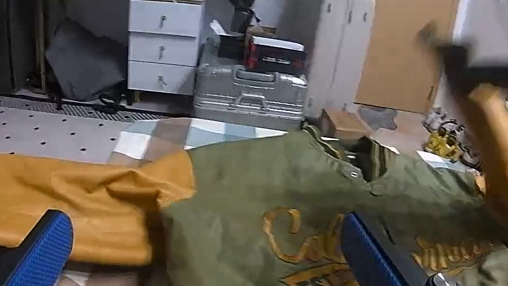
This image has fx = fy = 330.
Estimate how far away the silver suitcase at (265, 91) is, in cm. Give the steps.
Physical size ≈ 47.7 cm
Endpoints: (196, 81), (305, 98)
Size in the image = √((305 − 196)² + (98 − 81)²) = 110 px
Distance from the camera = focal length × physical size / size in the image = 330 × 47.7 / 110 = 143.1 cm
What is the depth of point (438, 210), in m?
0.365
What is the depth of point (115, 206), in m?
0.258
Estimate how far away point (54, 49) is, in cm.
177.0
